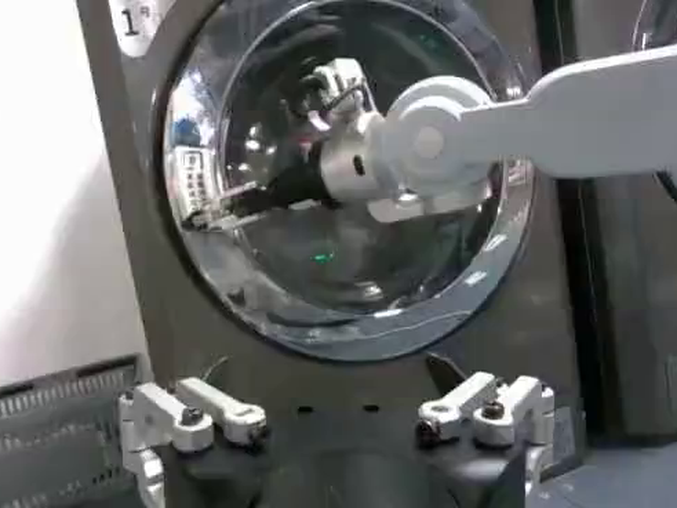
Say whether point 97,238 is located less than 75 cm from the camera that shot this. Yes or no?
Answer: No
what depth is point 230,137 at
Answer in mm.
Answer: About 636 mm
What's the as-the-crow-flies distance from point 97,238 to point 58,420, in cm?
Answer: About 73.9 cm
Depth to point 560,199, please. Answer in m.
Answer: About 0.852 m
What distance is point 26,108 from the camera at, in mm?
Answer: About 1371 mm
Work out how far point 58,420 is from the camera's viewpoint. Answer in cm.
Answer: About 85.5 cm
